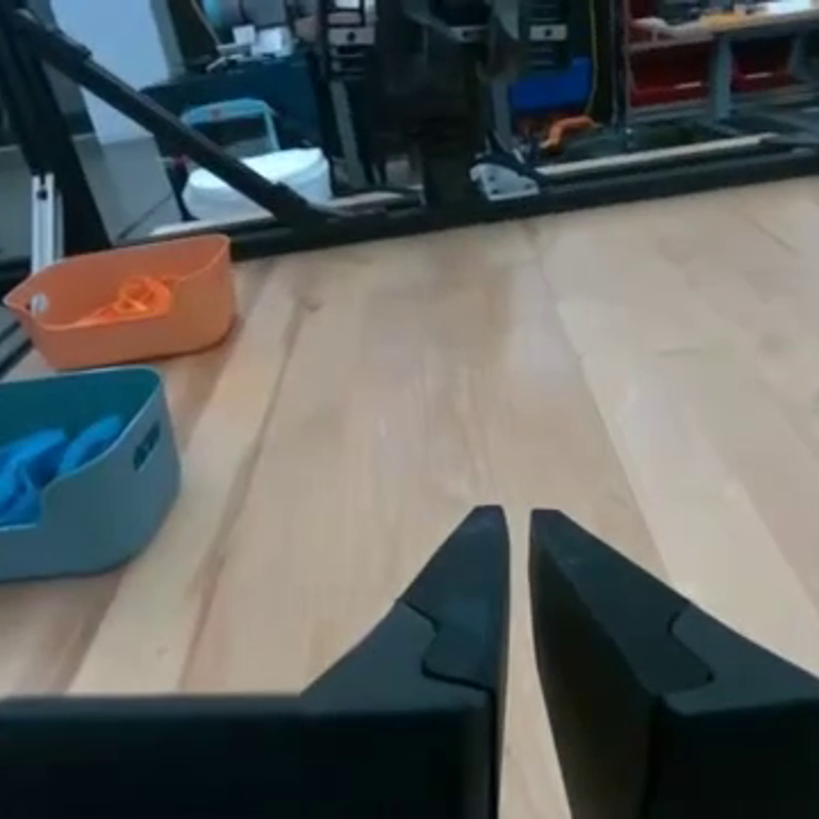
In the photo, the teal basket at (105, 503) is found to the left of the gripper.
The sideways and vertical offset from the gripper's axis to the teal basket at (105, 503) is 159 millimetres to the left and 93 millimetres down.
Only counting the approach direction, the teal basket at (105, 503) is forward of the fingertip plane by 189 millimetres.
